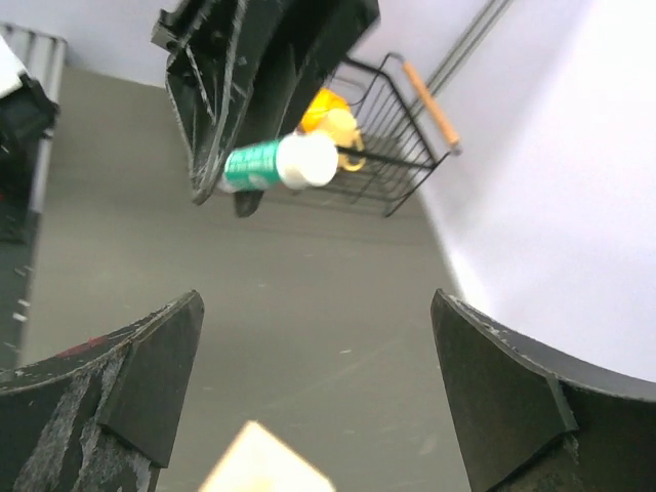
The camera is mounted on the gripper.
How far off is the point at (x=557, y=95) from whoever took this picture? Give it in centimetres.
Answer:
roughly 69.5 cm
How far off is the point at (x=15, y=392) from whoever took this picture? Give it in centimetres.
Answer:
roughly 6.1 cm
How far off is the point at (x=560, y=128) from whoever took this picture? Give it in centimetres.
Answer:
roughly 68.6 cm
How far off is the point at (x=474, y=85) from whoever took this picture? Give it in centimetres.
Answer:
roughly 85.6 cm
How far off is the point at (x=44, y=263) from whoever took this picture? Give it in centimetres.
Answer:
roughly 47.8 cm
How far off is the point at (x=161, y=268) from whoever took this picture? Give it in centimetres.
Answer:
roughly 54.5 cm
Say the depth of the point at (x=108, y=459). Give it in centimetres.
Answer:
roughly 8.2 cm
